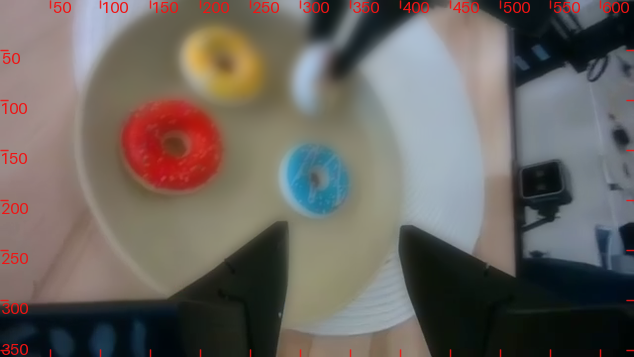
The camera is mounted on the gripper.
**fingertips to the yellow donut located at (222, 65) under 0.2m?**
Yes

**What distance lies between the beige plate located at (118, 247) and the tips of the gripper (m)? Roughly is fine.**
Approx. 0.09m

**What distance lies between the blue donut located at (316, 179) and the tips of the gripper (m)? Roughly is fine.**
Approx. 0.10m

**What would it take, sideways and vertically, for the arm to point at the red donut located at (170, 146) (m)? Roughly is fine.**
0.09m to the left and 0.02m up

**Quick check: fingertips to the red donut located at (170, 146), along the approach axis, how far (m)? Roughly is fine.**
Approx. 0.06m

